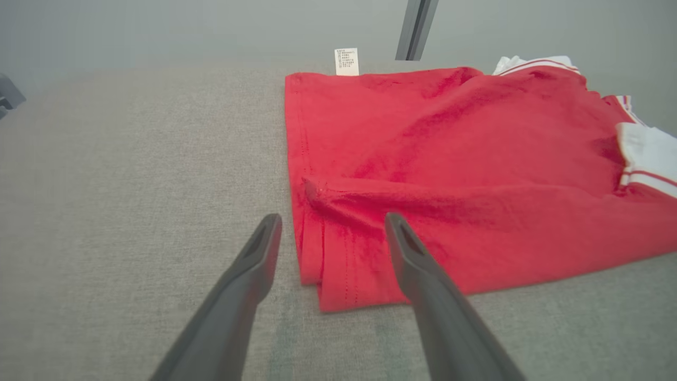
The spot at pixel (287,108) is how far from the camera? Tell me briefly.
Along the camera's viewing axis, the spot at pixel (287,108) is 24.9 centimeters out.
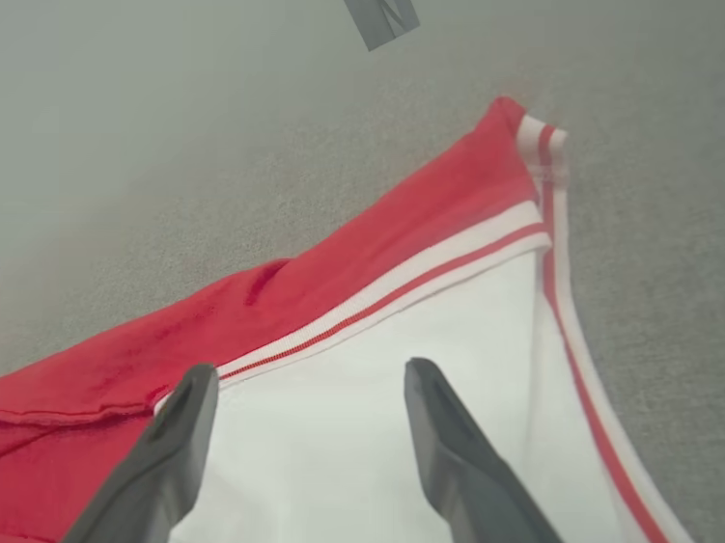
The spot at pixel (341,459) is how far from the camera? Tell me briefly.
Along the camera's viewing axis, the spot at pixel (341,459) is 14.3 centimeters out.
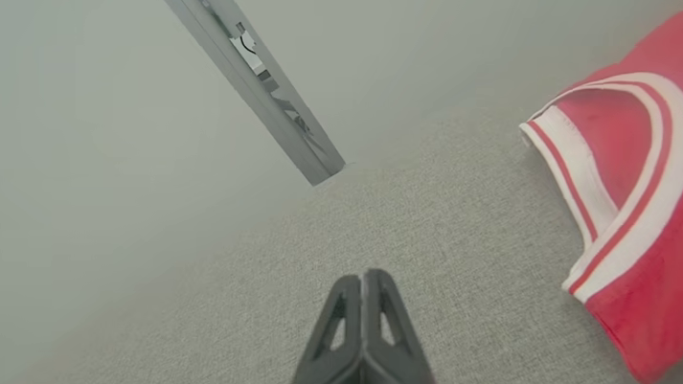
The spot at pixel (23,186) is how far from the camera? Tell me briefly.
Along the camera's viewing axis, the spot at pixel (23,186) is 76.9 centimeters out.
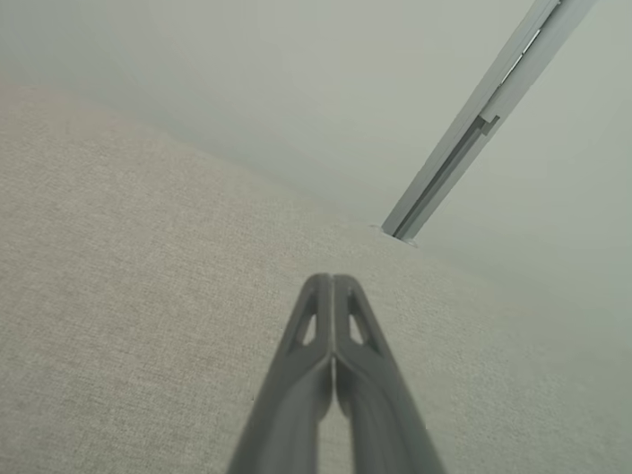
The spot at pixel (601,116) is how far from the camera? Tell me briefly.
Along the camera's viewing axis, the spot at pixel (601,116) is 68.6 centimeters out.
